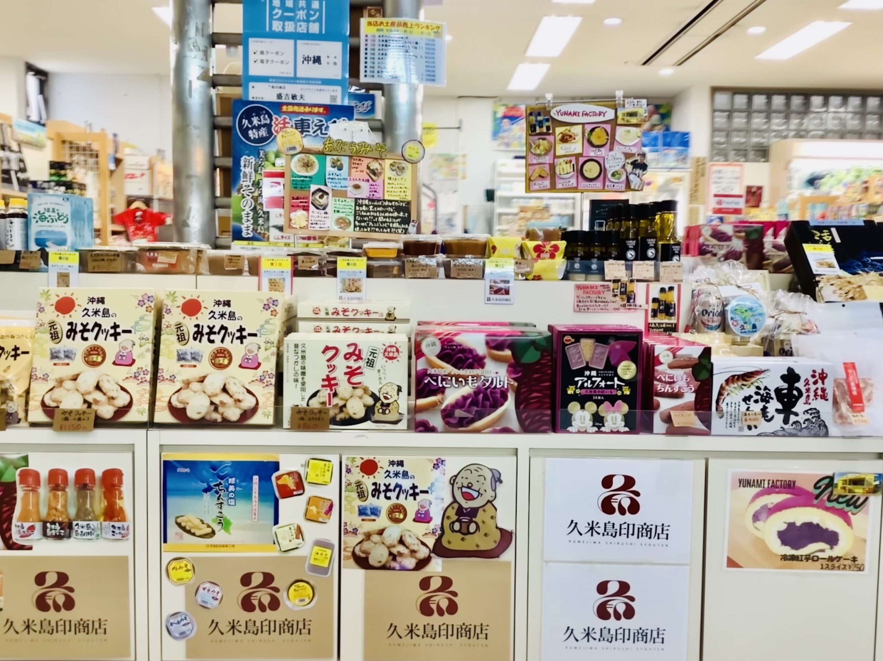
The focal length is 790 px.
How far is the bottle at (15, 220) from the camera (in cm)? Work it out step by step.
Opposite edges: (14, 197), (14, 250)
Actual size: about 12.8 cm
Size in pixels = 250 - 197 = 53 px
Distance from the camera = focal length * actual size / size in pixels = 790 * 12.8 / 53 = 190.8 cm
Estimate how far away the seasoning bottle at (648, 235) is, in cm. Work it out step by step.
Opposite edges: (648, 203), (648, 260)
Actual size: about 13.9 cm
Size in pixels = 260 - 203 = 57 px
Distance from the camera = focal length * actual size / size in pixels = 790 * 13.9 / 57 = 192.6 cm
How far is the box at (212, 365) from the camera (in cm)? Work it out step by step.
Opposite edges: (219, 291), (219, 424)
Actual size: about 27.6 cm
Size in pixels = 424 - 291 = 133 px
Distance from the camera = focal length * actual size / size in pixels = 790 * 27.6 / 133 = 163.9 cm
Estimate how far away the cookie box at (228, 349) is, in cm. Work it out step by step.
Opposite edges: (219, 291), (219, 423)
Actual size: about 27.6 cm
Size in pixels = 423 - 291 = 132 px
Distance from the camera = focal length * actual size / size in pixels = 790 * 27.6 / 132 = 165.2 cm
